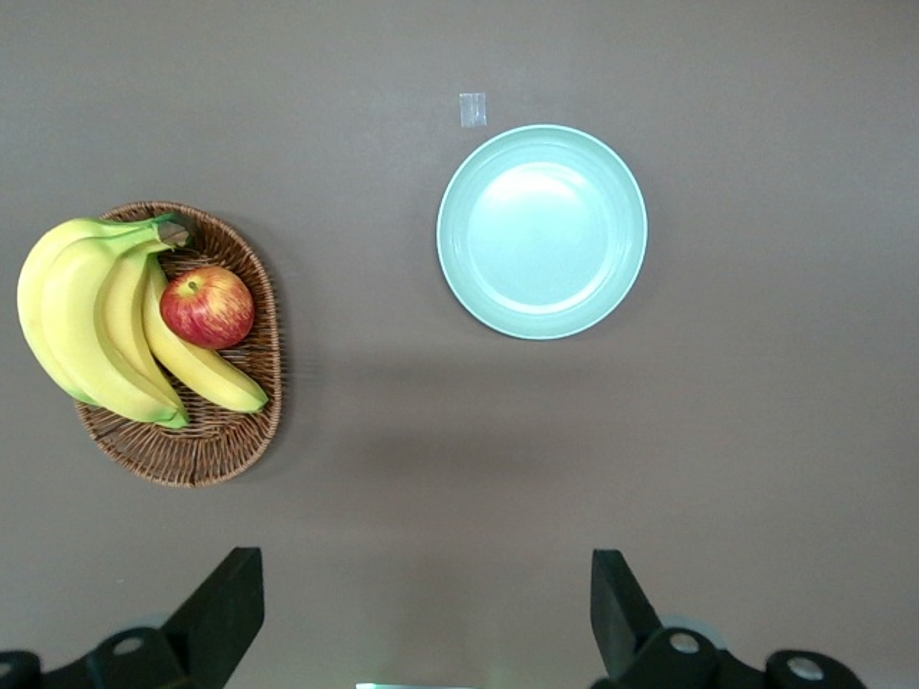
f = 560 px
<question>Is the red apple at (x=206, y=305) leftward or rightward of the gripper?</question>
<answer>left</answer>
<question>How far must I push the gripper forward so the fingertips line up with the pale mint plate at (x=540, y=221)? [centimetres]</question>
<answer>38.7 centimetres</answer>
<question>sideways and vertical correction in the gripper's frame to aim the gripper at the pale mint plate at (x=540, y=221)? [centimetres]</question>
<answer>8.3 centimetres to the right / 15.3 centimetres up</answer>
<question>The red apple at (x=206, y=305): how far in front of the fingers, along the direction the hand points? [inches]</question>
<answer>13.0 inches</answer>
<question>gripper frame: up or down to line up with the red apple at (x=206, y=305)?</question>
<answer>up</answer>
